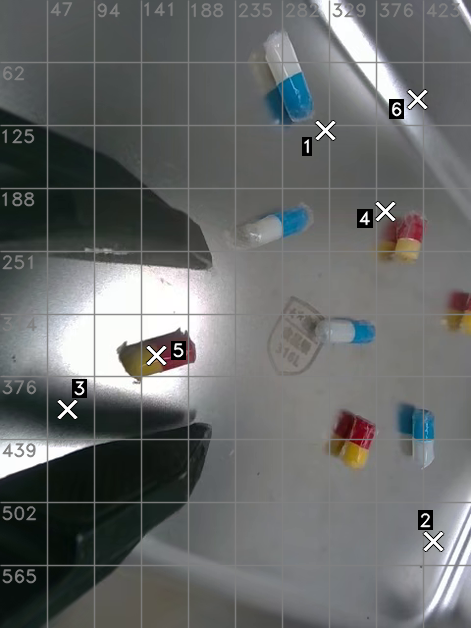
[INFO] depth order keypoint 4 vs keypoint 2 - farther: keypoint 2
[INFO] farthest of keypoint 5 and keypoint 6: keypoint 6
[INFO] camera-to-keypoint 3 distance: 9 centimetres
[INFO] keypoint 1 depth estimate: 12 centimetres
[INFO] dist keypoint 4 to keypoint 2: 14 centimetres
